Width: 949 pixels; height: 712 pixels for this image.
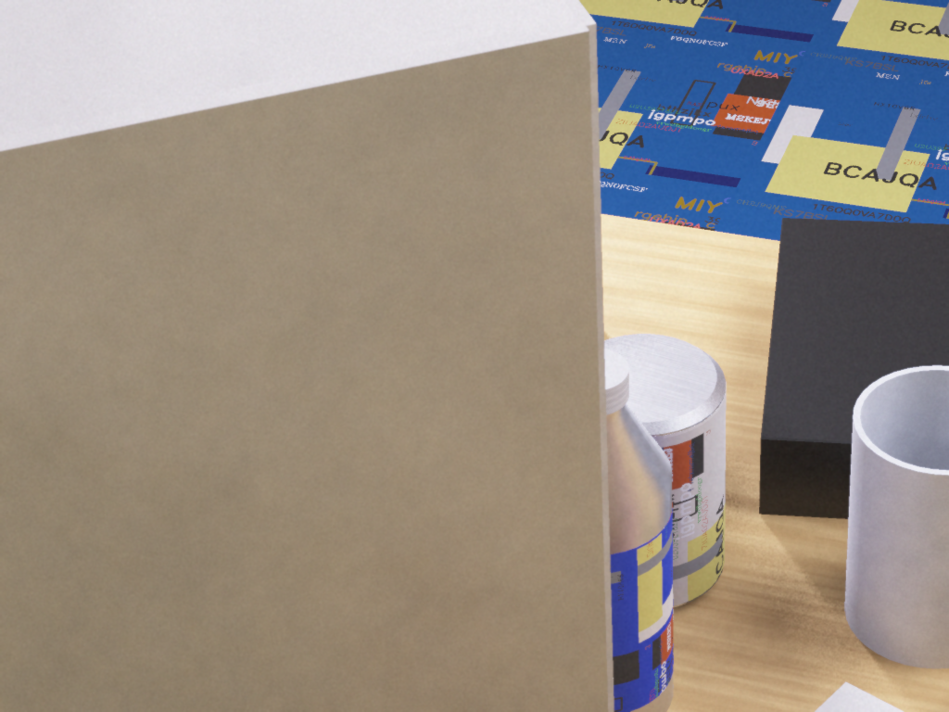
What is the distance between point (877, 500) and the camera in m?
1.127

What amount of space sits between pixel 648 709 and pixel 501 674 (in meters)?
0.282

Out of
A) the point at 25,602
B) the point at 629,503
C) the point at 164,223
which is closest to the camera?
the point at 164,223

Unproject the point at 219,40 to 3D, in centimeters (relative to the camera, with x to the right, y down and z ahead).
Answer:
(-7.3, -9.0, 74.5)

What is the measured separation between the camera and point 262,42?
0.743 metres

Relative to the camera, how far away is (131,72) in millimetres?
732

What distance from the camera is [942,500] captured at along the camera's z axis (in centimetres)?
110.8

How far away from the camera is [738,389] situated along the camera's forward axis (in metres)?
1.337

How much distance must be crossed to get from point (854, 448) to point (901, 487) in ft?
0.108

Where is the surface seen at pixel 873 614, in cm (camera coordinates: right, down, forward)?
(17.7, 11.5, 116.4)

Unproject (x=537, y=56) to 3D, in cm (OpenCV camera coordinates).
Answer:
(1.8, -8.4, 73.7)

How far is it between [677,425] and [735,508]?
0.133m

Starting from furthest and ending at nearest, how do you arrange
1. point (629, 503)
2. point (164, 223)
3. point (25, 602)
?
point (629, 503), point (25, 602), point (164, 223)

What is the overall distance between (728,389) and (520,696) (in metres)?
0.486

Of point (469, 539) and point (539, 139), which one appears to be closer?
point (539, 139)

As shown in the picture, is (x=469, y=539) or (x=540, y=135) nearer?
(x=540, y=135)

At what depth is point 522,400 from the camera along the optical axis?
0.805 m

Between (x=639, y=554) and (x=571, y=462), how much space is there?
265 mm

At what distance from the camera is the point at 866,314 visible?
130.4cm

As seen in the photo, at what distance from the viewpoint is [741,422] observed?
4.316 ft

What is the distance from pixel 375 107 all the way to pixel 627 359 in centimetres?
46.4

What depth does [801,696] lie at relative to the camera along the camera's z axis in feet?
3.789

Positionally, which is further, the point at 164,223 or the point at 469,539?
the point at 469,539
